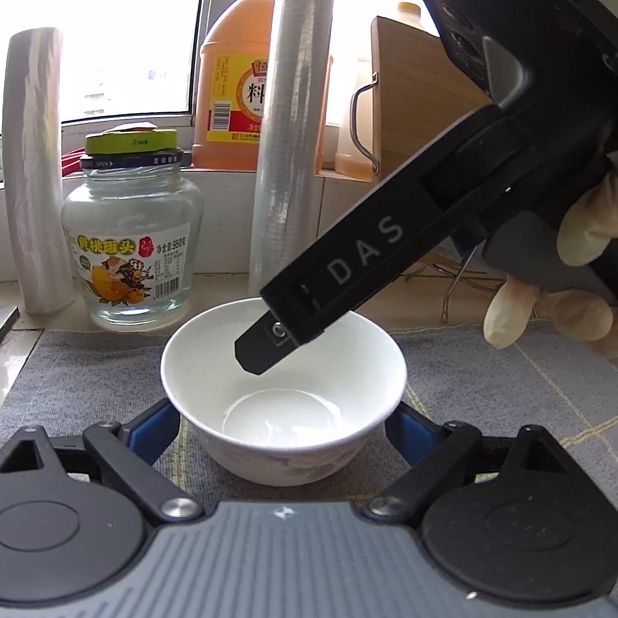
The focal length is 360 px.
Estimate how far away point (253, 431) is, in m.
0.170
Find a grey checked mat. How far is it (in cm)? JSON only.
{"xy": [64, 381], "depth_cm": 19.4}
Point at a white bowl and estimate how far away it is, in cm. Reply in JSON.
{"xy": [283, 381], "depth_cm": 19.8}
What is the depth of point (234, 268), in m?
0.363
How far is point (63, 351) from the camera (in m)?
0.219
